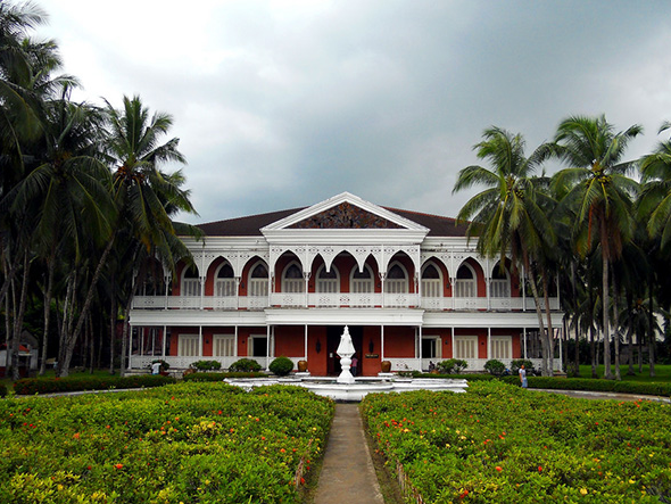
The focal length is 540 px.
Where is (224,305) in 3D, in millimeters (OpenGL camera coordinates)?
(-5747, -2786, -27929)

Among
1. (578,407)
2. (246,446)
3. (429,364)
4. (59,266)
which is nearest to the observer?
(246,446)

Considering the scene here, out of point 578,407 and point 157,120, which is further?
point 157,120

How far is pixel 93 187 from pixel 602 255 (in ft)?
72.1

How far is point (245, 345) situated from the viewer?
1108 inches

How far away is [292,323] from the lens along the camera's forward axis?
26.0 meters

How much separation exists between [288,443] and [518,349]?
23.2 meters

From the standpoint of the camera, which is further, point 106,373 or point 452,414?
point 106,373

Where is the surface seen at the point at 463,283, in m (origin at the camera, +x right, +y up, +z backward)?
(6.88, -1.72, -28.72)

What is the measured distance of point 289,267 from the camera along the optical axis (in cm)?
2907

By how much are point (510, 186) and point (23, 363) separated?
3093 cm

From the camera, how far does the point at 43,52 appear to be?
21021mm

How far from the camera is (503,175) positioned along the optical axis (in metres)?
25.0

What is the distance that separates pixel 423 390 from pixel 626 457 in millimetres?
7888

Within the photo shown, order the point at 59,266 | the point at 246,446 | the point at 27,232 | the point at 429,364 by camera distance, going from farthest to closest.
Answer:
1. the point at 59,266
2. the point at 429,364
3. the point at 27,232
4. the point at 246,446

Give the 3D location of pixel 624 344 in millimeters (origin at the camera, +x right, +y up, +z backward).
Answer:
(27729, -8836, -50805)

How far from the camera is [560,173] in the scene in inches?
873

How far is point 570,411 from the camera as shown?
9.30m

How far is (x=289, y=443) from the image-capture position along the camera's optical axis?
696 cm

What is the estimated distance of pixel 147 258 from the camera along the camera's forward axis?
27.4 meters

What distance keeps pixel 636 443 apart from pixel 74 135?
22064mm

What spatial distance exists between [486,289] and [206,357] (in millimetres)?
14960

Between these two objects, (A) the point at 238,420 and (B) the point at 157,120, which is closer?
(A) the point at 238,420
